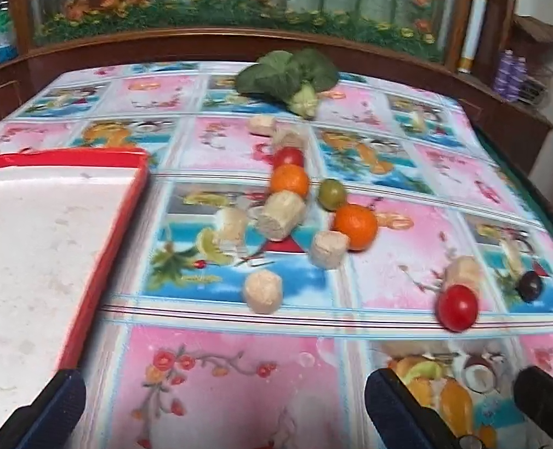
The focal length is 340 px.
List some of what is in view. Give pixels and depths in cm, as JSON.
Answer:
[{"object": "red tray", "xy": [114, 251], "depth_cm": 19.5}, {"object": "counter", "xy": [229, 443], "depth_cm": 13.5}]

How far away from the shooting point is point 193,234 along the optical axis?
0.241m

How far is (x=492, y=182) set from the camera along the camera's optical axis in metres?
0.401

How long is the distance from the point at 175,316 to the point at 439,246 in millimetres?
225

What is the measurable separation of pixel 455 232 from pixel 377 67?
43.55 inches

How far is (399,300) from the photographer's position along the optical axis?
8.66 inches

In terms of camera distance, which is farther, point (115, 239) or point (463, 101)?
point (463, 101)

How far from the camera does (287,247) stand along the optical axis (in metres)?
0.243

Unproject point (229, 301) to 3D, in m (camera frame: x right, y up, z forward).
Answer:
(-0.028, -0.047, 0.201)

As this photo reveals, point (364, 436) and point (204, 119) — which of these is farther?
point (204, 119)

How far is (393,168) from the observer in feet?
1.188

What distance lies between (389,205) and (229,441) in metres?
0.243

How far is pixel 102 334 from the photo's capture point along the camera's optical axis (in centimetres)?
16.8

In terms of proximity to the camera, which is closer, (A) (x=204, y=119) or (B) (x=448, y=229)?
(B) (x=448, y=229)

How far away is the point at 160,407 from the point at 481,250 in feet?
0.980

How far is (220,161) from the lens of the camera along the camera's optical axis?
1.049 ft

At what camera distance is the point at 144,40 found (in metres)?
1.049

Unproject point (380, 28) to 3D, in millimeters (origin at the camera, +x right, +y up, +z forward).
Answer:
(442, 798, 1157)
